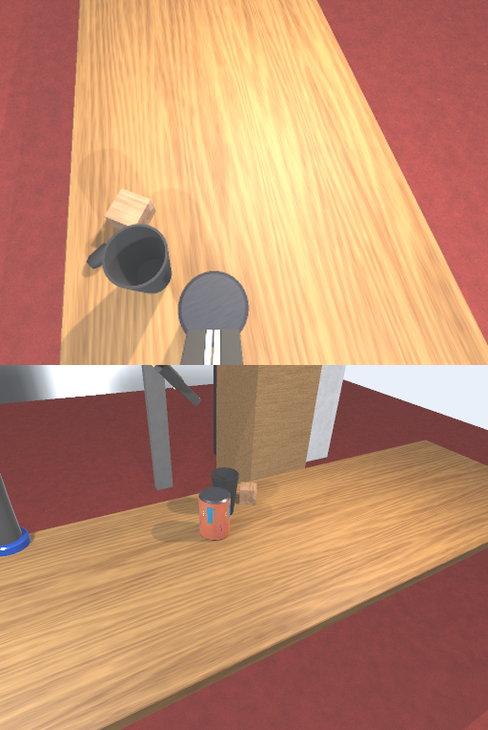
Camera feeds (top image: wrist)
The estimated depth of the cup from the camera is 17.2 inches.
The estimated depth of the plug from the camera is 17.4 inches.
The estimated depth of the cube from the camera is 17.7 inches.
Lining my fingers up with the cup takes a sideways move of 4.5 inches to the left.
In this image, the cube sits on the gripper's left.
The lateral shift required before the jaws line up with the plug is 6.8 inches to the left.
